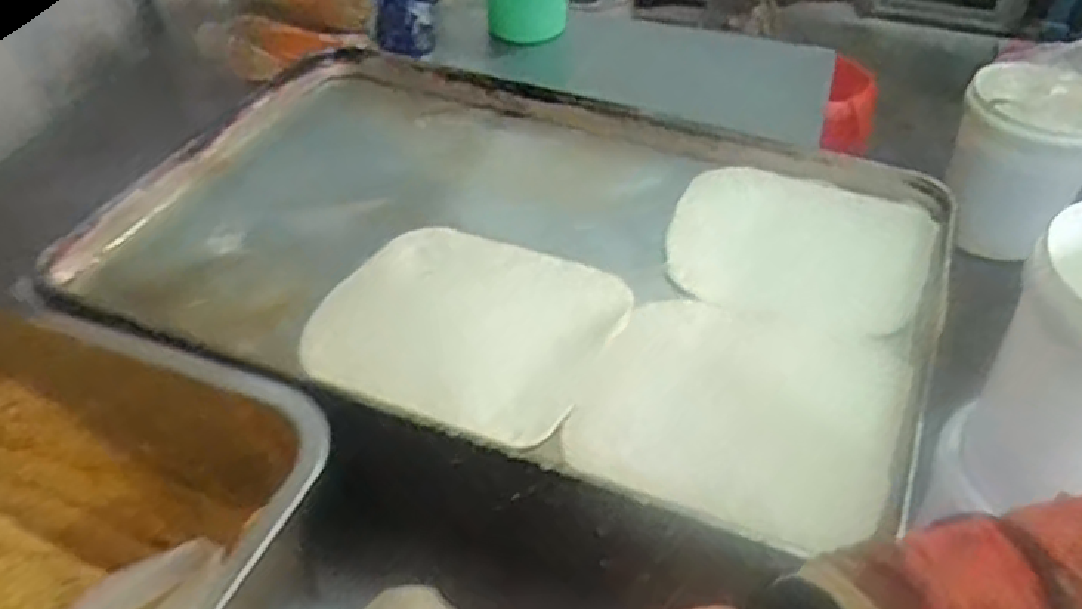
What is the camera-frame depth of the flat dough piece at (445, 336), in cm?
63.6
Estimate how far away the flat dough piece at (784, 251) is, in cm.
71.2
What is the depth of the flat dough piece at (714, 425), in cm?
58.6
